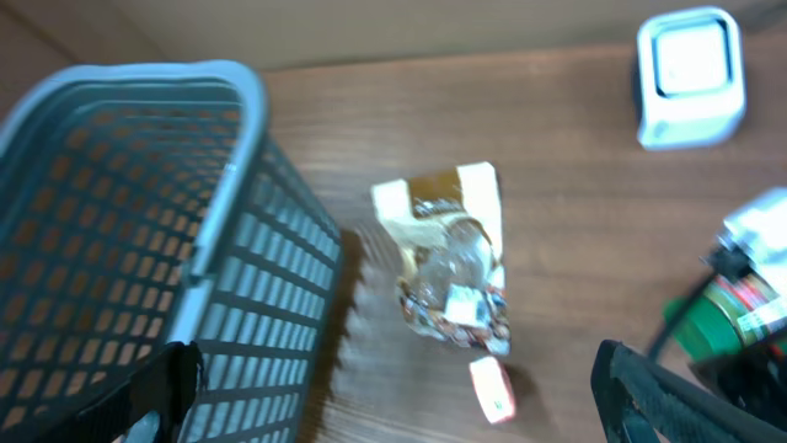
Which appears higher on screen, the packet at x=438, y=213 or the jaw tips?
the packet at x=438, y=213
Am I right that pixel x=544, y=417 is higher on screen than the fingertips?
no
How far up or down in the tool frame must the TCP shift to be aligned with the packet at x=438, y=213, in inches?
down: 5.2 inches
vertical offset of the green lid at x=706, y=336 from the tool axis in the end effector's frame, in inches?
down: 6.6 inches
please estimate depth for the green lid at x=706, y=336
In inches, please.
~13.5 inches
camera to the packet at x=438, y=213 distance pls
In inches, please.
~19.2 inches
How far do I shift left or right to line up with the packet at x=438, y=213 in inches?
right: 2.1 inches
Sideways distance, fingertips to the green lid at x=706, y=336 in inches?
right: 10.7 inches
